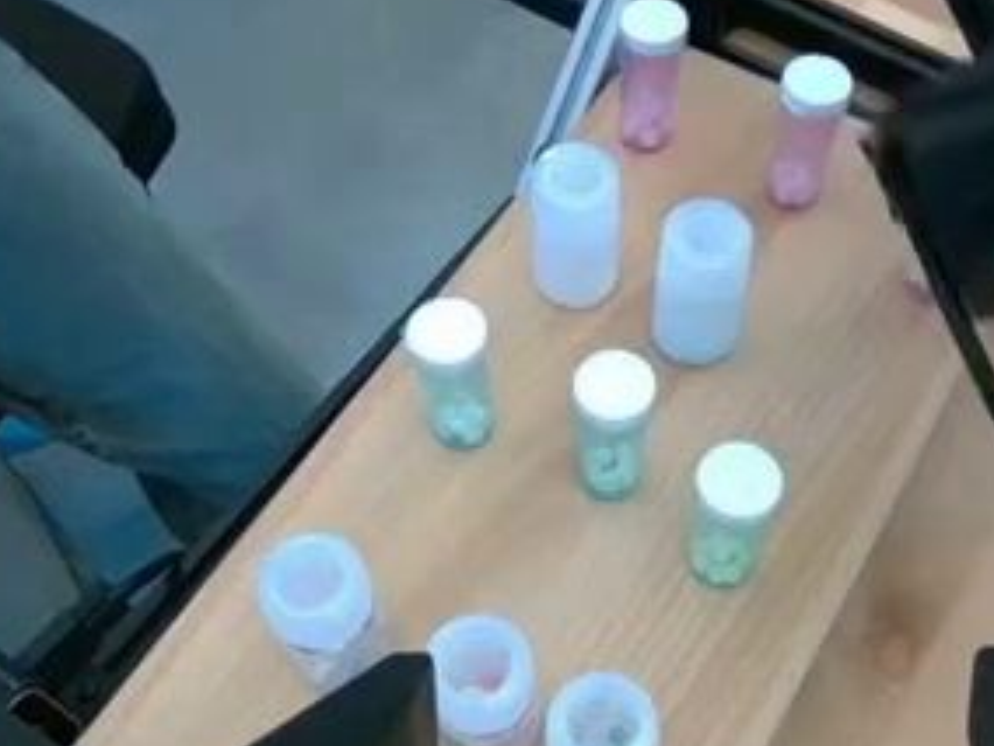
Looking at the picture, what's the actual width of the white ribbed cap at [316, 586] in centimetres?
=> 3.3
How far is the white ribbed cap at [316, 586] away from the bottle at [610, 390] in centimetres?
=> 11.2
